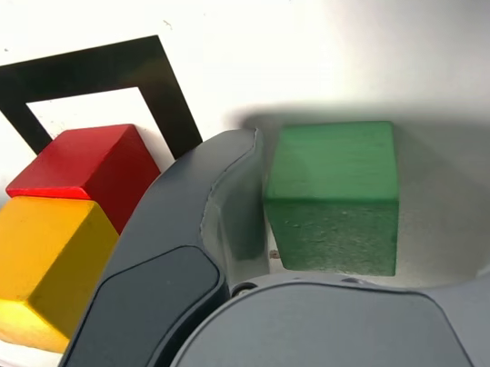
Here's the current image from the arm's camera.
[request] Looking at a see-through print of this image from behind, is the yellow cube at [39, 255] to the right or left of the black strip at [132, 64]?
a) right b) left
[reply] a
[request] If this shot were printed on clear film and looked at from the front, would the green cube at [332, 187] appear on the left or right of the red cube at [104, 164]?
a) right b) left
[reply] a
[request] When adding a border on one side to centre the black strip, which side is left without a border, right or left?
a) right b) left
[reply] a
[request] If the red cube at [104, 164] were moved halfway toward the green cube at [332, 187], would it then be right of the green cube at [332, 187] in the camera's view?
a) yes b) no
[reply] b
